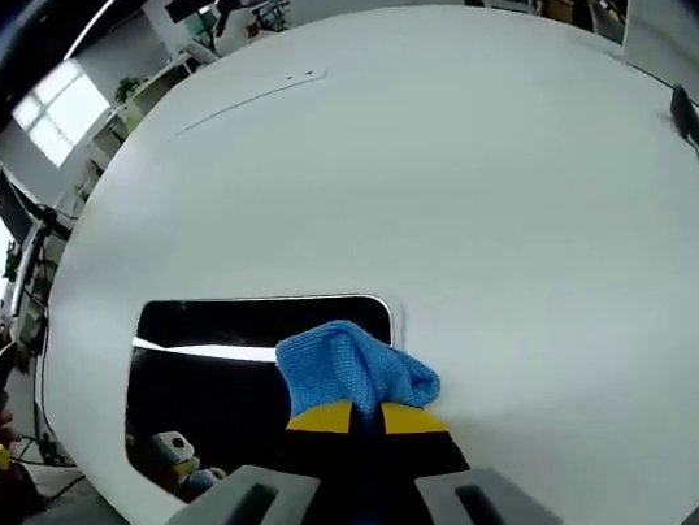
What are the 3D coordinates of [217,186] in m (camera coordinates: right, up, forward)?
(-0.137, 0.081, 0.253)

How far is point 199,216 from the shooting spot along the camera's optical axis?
0.24 m

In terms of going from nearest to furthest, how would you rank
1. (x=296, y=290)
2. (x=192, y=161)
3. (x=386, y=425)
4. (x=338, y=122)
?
(x=386, y=425) → (x=296, y=290) → (x=338, y=122) → (x=192, y=161)

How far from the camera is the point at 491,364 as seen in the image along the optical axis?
12.3 centimetres

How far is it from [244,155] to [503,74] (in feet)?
1.11

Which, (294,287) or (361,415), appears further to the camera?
(294,287)

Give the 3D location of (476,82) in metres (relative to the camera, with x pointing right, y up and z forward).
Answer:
(0.149, 0.218, 0.248)

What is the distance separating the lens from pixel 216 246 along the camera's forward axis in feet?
0.69

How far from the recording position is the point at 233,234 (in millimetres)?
211

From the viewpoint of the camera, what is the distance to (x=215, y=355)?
15.9cm

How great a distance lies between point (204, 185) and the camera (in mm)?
264

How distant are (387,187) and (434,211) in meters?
0.04

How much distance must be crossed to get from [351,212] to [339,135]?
0.324 ft

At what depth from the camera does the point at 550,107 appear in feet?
0.68

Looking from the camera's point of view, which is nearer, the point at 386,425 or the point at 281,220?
the point at 386,425

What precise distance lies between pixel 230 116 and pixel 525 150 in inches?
15.16

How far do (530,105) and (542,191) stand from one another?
5.50 inches

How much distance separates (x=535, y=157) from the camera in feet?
0.58

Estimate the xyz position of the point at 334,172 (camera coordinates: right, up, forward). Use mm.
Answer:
(-12, 74, 215)

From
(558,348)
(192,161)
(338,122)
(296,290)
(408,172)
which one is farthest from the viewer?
(192,161)

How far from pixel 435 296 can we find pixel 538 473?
0.403 feet

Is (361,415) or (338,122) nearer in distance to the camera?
(361,415)

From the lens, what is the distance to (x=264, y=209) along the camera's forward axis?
0.705 feet
